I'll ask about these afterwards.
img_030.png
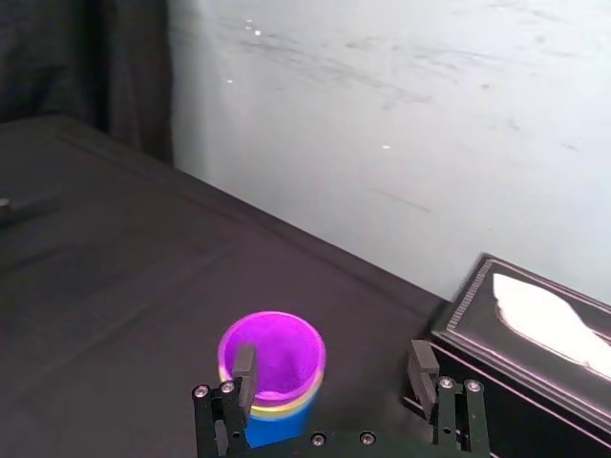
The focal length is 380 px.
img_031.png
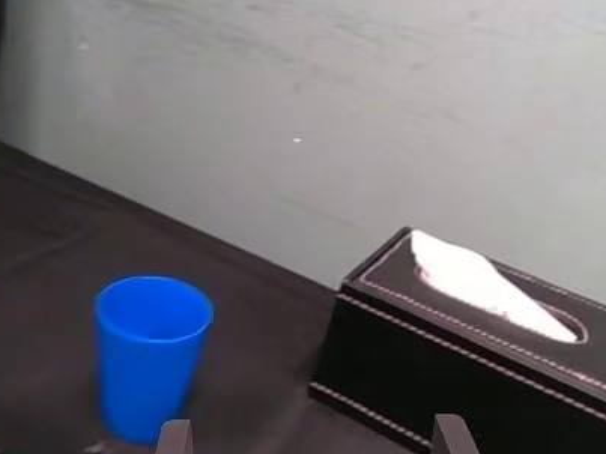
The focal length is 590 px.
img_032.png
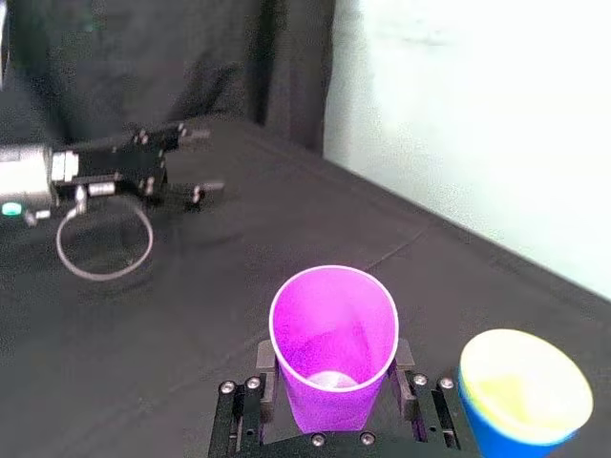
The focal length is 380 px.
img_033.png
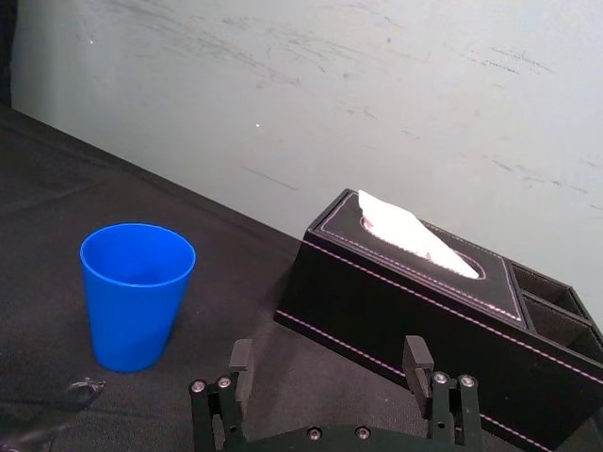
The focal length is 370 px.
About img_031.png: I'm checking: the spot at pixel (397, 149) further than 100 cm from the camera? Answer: no
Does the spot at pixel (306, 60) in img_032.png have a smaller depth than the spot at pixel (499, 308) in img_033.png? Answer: no
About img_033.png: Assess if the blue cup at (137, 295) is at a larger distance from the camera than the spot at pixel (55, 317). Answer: no
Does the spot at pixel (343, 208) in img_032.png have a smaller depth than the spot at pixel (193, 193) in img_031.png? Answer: yes
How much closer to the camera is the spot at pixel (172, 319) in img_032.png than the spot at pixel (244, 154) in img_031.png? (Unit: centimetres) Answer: 49.3
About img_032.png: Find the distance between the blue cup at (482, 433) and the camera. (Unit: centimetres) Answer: 20.5
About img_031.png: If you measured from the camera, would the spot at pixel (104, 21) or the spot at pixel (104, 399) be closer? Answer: spot at pixel (104, 399)
